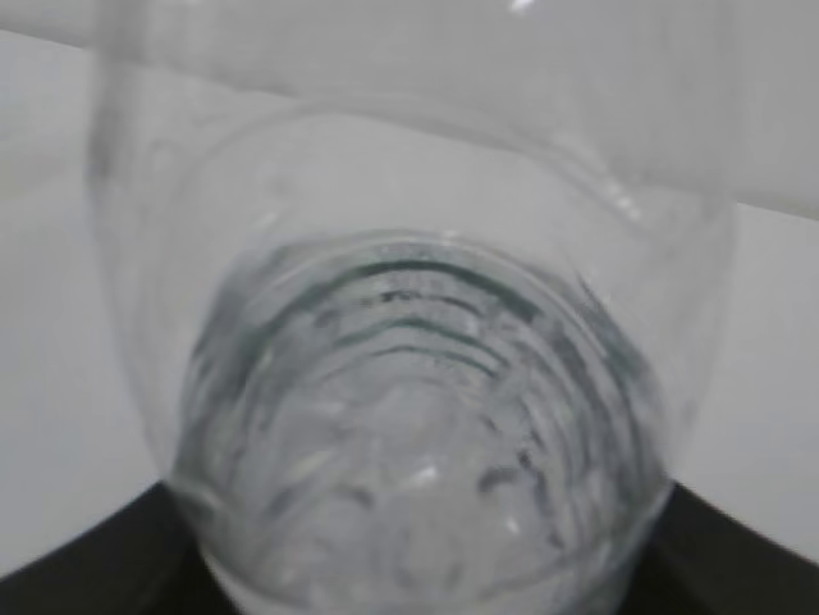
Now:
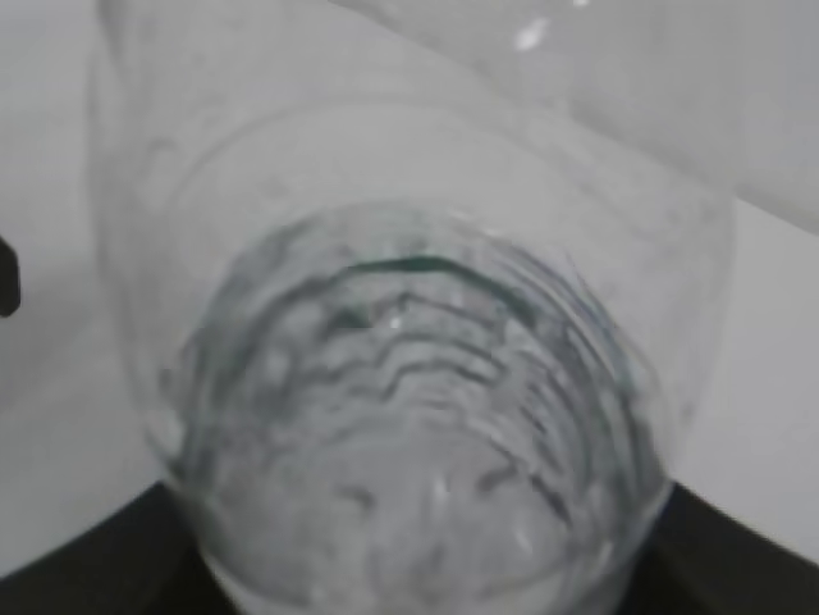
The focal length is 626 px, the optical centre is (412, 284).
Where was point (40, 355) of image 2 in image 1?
out of view
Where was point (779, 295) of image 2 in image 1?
[585, 222]
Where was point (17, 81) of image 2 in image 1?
out of view
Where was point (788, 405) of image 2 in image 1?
[613, 311]
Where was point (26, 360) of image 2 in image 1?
out of view
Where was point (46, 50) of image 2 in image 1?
out of view
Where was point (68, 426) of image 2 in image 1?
out of view
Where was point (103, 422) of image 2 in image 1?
out of view
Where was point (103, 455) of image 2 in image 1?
out of view
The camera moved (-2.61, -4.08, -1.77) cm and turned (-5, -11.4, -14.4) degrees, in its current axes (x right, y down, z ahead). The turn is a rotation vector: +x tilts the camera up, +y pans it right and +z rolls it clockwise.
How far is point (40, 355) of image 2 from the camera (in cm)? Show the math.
Match in image 1: out of view, so can't triangulate
Depth by eye ≈ 28.1 cm
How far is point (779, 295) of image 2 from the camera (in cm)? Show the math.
Match in image 1: (585, 222)
Lens distortion: small
With the camera's turn undone = (585, 222) rotated by (5, 11.4, 14.4) degrees = (749, 225)
Parallax in y = 225 − 295 = -70 px
Pixels from centre = 225 − 284 = -59 px
Depth = (focal length × move down − pixels from centre × move ahead) ÷ parallax = (626 × (-4.08) − (-59) × (-1.77)) ÷ (-70) = (-2554.08 − 104.43) ÷ (-70) = -2658.51 ÷ (-70) = 38.0 cm
